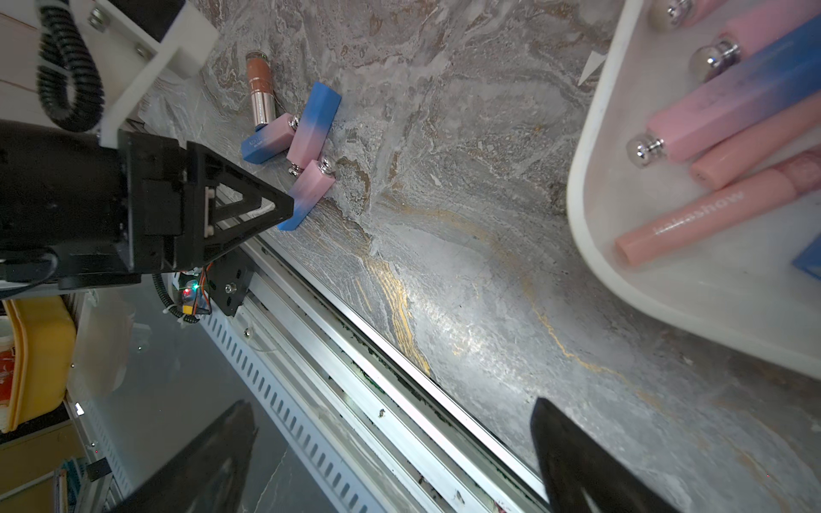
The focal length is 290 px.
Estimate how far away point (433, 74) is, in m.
0.221
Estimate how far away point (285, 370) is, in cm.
29.7
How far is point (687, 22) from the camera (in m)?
0.152
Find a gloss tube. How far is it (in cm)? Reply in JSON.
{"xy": [648, 239], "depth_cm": 15.0}
